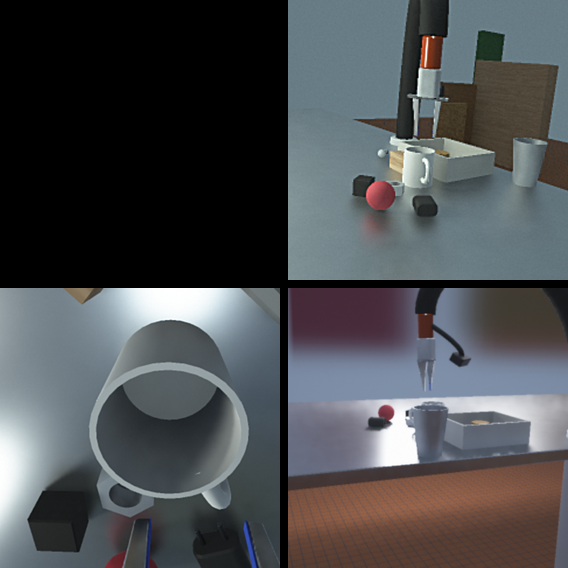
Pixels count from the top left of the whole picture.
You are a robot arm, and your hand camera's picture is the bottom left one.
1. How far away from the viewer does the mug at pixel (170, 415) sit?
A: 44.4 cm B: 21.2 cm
B
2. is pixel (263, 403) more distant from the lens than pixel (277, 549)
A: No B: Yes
A
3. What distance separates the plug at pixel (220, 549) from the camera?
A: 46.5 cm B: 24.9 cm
B
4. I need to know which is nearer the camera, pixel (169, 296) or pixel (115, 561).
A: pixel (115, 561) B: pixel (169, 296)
B
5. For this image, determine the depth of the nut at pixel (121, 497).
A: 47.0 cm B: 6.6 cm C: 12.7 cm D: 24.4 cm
D
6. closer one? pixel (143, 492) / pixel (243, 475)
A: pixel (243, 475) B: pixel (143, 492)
B
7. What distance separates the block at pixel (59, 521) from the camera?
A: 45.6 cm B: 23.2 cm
B
